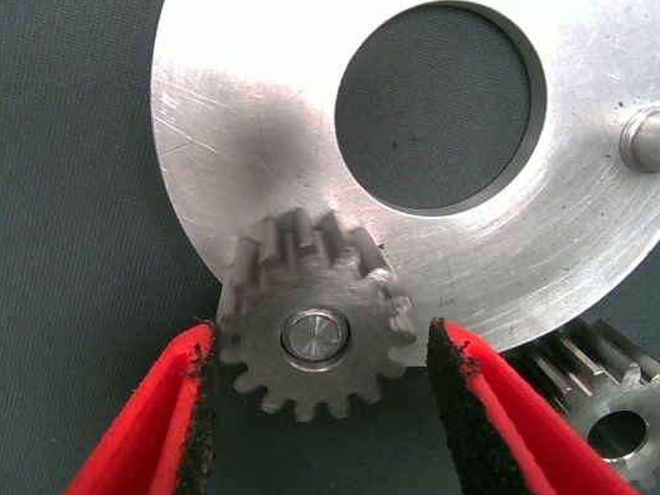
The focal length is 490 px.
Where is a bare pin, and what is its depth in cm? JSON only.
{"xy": [655, 141], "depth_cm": 10.9}
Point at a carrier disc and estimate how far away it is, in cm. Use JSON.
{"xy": [239, 141], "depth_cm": 11.5}
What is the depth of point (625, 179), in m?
0.120
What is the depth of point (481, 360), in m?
0.080
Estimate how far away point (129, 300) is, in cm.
13.4
